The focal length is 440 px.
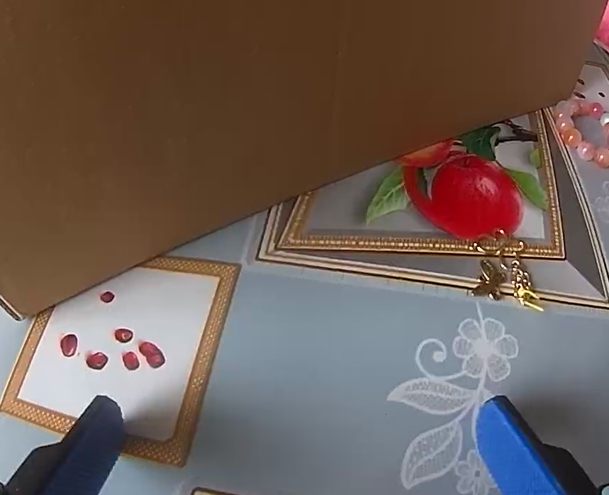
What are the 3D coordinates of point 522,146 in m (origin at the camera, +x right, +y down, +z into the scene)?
(0.103, -0.049, 0.184)

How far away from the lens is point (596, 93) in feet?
0.727

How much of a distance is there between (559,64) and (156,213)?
200mm

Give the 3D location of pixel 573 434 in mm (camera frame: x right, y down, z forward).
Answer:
(81, 54, 103)

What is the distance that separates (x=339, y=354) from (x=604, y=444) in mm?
90

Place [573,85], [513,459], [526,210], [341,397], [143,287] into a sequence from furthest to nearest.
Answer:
[573,85] → [526,210] → [143,287] → [341,397] → [513,459]

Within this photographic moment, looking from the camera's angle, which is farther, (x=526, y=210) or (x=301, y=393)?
(x=526, y=210)

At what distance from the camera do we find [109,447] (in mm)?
93

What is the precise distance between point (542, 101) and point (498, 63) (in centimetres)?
6.3

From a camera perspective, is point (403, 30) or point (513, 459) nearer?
point (513, 459)

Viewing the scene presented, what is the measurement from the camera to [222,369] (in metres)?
0.119

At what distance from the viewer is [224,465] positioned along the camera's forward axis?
102 millimetres

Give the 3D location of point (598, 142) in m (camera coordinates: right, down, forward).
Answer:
(0.156, -0.060, 0.189)

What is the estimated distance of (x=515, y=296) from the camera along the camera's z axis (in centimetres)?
13.4

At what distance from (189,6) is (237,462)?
111 mm

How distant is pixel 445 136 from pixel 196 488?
0.540 feet

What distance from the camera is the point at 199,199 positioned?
0.438 ft

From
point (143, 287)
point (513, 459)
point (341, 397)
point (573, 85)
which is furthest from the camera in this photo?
point (573, 85)

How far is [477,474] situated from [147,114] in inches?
5.00

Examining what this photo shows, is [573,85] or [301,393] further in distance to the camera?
[573,85]

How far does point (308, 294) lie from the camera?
5.30 inches

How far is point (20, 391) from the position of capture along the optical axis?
11.2cm

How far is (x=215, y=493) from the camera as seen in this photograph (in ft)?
0.318
